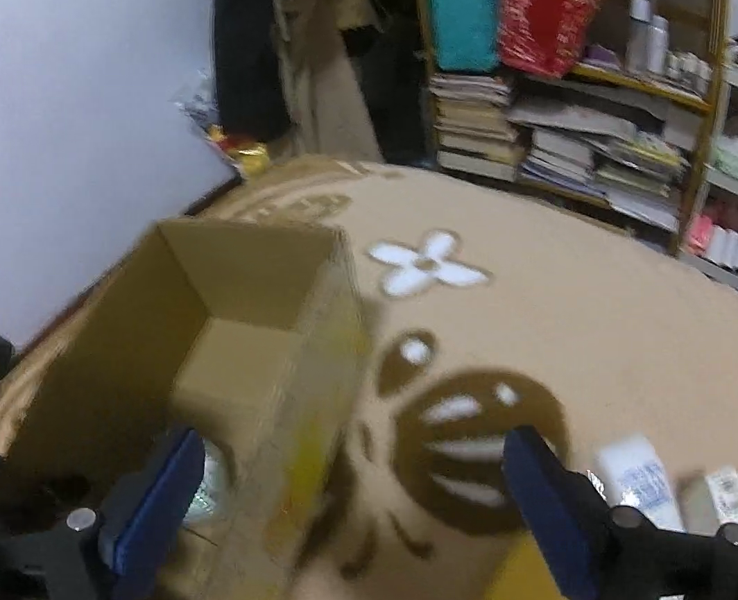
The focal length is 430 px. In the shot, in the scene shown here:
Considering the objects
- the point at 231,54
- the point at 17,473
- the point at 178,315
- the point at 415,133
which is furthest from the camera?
the point at 415,133

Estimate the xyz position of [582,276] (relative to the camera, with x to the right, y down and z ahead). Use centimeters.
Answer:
(18.5, -2.1, 33.9)

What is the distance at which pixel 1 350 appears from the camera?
10.8 centimetres

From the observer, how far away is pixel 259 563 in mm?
160

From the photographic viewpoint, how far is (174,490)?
0.283 feet

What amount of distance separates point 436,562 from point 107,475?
0.219 meters

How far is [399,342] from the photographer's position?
0.311m

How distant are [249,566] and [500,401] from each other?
0.608ft

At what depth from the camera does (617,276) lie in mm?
333

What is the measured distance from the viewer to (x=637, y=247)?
36.3 cm

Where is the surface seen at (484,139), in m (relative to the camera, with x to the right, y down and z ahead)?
(0.289, -0.402, 0.988)

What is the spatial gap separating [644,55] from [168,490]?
1074mm

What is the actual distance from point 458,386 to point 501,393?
0.030 meters

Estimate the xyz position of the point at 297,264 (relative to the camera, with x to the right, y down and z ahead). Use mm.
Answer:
(-45, -22, 265)

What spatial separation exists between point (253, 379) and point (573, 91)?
973 millimetres

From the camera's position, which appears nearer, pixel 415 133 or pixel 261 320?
pixel 261 320

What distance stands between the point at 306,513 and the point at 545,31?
34.82 inches

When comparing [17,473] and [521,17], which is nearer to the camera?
[17,473]

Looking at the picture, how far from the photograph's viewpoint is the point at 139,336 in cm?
26.3

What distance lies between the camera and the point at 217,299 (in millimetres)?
322

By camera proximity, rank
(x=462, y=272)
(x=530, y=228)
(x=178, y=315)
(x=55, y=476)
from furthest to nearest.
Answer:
(x=530, y=228) → (x=462, y=272) → (x=178, y=315) → (x=55, y=476)

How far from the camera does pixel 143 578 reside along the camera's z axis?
65mm

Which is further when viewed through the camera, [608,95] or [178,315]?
[608,95]
